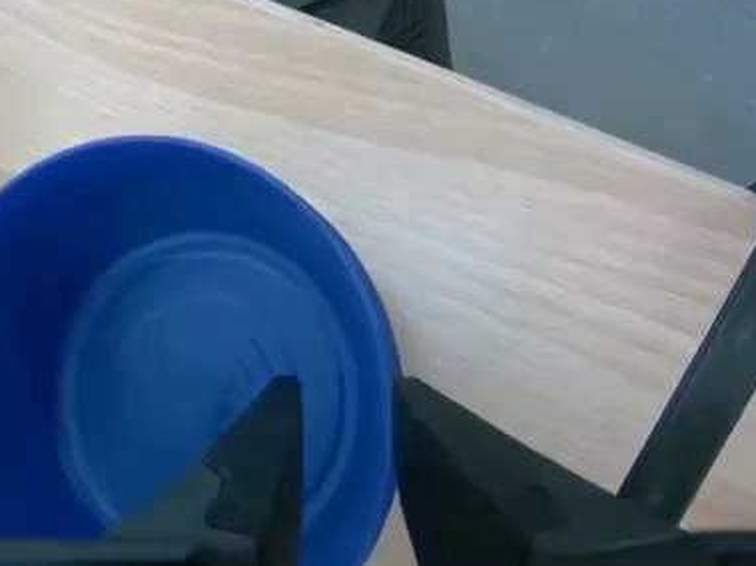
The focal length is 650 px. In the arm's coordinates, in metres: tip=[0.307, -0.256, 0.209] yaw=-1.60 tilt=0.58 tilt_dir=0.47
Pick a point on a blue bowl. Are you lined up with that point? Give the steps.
Blue bowl: pixel (146, 283)
Spot straight below the gripper: (400, 392)
Gap right in the image ≈ -0.065 m
Gap up in the image ≈ 0.028 m
Image right, in the arm's axes = (cos(yaw), sin(yaw)) = (cos(-1.60), sin(-1.60)) = (-0.029, -1.000)
Image up, in the arm's axes = (-sin(yaw), cos(yaw)) = (1.000, -0.029)
Move = gap right * image right + gap up * image up = -0.065 * (-0.029, -1.000) + 0.028 * (1.000, -0.029) = (0.030, 0.064) m
Target = tip + move = (0.307, -0.256) + (0.030, 0.064) = (0.337, -0.192) m
Distance to move = sqrt(0.030^2 + 0.064^2) = 0.071 m
Lined up (within 0.02 m)? 0.071 >= 0.02, so no
